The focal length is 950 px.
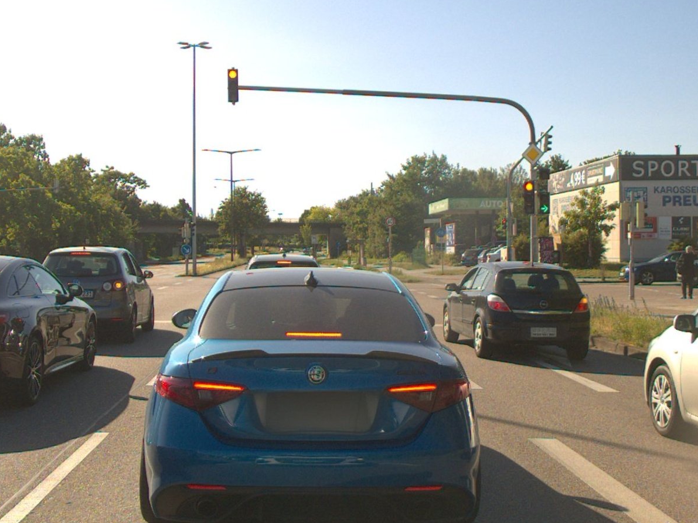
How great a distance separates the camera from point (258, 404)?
4596 millimetres

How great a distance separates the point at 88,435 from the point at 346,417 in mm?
3948

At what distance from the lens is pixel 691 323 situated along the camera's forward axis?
7.89 m

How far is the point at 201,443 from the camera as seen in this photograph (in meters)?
4.51

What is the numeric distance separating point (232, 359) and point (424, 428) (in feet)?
3.25

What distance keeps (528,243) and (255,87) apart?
4132 cm

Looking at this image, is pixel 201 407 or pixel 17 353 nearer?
pixel 201 407

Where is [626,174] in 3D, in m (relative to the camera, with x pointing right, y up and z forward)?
(16.25, 4.84, 56.17)

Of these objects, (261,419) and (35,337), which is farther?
(35,337)

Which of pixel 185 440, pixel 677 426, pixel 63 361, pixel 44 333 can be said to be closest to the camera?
pixel 185 440

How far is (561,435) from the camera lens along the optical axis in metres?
8.29

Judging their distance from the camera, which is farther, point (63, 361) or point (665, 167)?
point (665, 167)

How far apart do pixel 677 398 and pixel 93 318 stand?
746 centimetres

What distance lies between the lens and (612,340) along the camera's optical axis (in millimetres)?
16478

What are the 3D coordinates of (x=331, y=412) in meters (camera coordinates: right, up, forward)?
(-0.09, -0.69, 4.54)

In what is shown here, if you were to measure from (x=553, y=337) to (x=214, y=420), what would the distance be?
33.9 ft

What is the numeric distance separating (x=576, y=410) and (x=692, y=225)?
1968 inches

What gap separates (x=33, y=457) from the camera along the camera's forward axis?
23.3 ft

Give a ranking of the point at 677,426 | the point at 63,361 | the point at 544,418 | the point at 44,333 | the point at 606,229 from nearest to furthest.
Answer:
the point at 677,426, the point at 544,418, the point at 44,333, the point at 63,361, the point at 606,229

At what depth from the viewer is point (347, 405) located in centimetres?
466

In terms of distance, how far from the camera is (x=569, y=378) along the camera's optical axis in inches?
484

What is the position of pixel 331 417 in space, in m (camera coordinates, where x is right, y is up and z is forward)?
(-0.09, -0.72, 4.58)

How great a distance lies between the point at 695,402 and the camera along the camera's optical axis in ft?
26.2
